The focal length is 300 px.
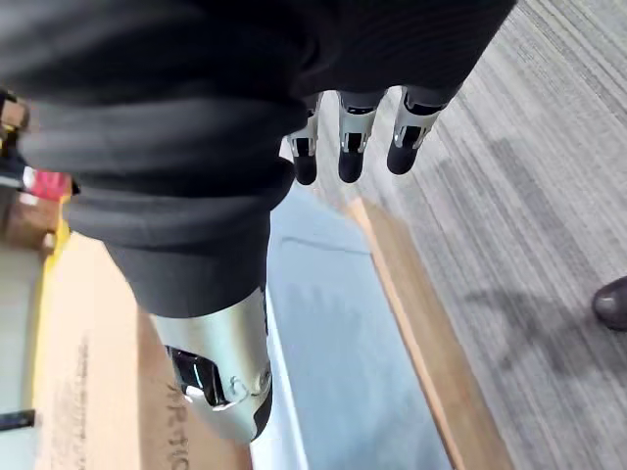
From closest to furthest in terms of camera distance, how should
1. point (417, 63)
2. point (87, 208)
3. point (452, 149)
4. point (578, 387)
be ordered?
1. point (87, 208)
2. point (417, 63)
3. point (578, 387)
4. point (452, 149)

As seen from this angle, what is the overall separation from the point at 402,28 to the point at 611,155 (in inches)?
24.66

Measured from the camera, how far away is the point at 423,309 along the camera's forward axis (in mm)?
537

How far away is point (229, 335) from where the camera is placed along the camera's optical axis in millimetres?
70

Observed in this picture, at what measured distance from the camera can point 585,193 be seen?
0.483 meters

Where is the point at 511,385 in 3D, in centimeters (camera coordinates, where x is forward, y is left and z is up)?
(50.3, -34.4, -23.7)

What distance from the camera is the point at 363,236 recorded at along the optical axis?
53.4 centimetres

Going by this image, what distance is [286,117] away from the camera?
0.176ft

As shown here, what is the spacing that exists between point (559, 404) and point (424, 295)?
0.830 feet

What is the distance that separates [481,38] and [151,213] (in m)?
0.082

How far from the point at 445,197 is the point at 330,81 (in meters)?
0.619

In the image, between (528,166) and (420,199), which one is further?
(420,199)

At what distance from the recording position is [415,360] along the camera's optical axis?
439mm

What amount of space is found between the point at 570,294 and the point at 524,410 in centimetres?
20.3

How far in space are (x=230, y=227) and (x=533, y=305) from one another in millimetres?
604

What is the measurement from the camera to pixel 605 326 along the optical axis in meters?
0.443

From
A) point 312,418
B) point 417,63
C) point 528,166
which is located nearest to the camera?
point 417,63

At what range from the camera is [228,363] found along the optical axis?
74mm

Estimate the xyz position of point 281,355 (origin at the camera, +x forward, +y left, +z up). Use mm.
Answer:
(218, 19, -81)

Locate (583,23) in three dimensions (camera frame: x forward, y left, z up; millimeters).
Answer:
(517, -489, 392)

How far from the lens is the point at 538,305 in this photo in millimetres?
498

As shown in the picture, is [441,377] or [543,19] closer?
[441,377]

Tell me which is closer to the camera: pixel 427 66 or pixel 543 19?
pixel 427 66
